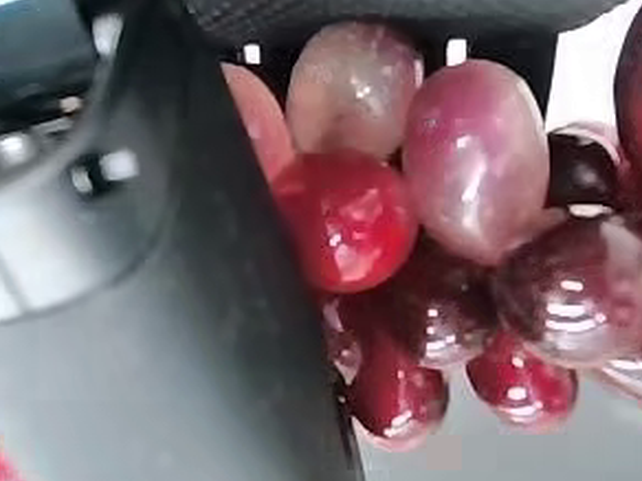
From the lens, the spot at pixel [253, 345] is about 0.069 metres away.
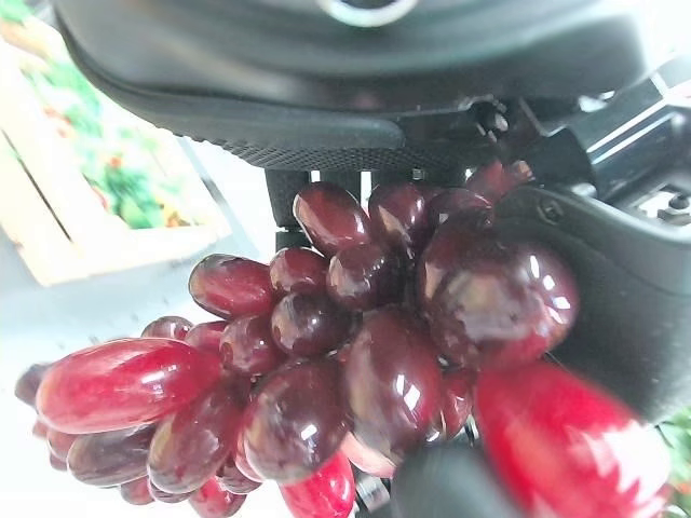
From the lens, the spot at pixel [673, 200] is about 0.056 metres away.
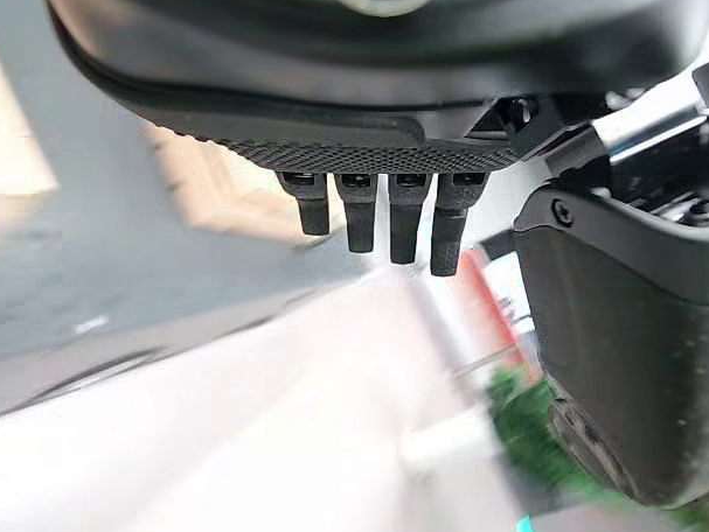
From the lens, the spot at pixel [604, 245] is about 0.056 metres away.
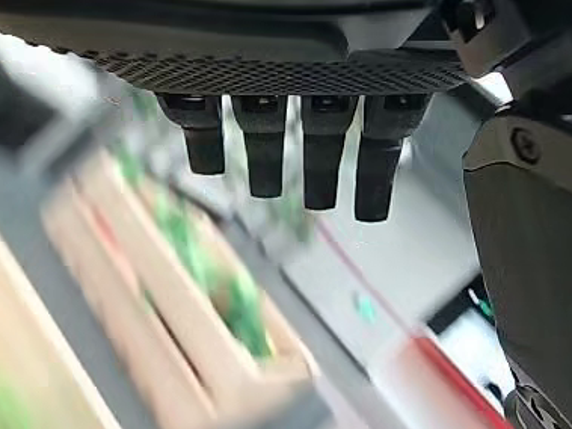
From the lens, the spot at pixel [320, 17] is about 0.061 metres away.
